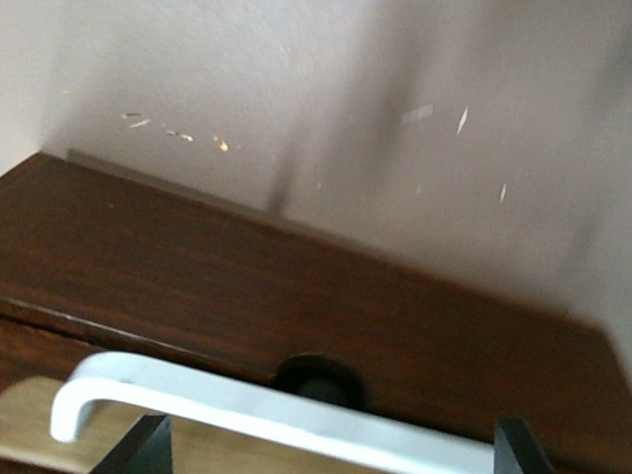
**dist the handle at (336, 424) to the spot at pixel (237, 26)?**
18.4 centimetres

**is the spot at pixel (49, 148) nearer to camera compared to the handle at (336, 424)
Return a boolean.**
false

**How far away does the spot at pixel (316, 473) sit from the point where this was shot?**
18.9 centimetres

